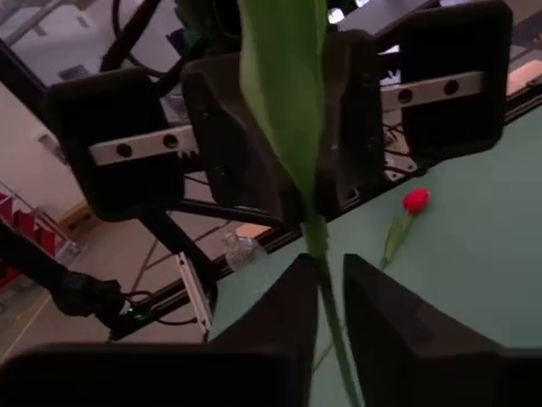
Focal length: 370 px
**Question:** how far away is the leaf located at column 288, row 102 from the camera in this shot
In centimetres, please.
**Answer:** 9.3 cm

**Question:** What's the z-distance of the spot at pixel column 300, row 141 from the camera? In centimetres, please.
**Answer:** 9.4 cm

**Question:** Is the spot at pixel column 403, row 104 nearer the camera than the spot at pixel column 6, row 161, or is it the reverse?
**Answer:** the spot at pixel column 403, row 104

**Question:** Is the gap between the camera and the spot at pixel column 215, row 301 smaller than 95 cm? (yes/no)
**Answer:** yes

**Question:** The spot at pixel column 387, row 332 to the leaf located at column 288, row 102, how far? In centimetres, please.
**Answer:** 5.9 cm

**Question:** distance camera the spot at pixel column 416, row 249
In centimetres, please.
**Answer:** 50.2 cm

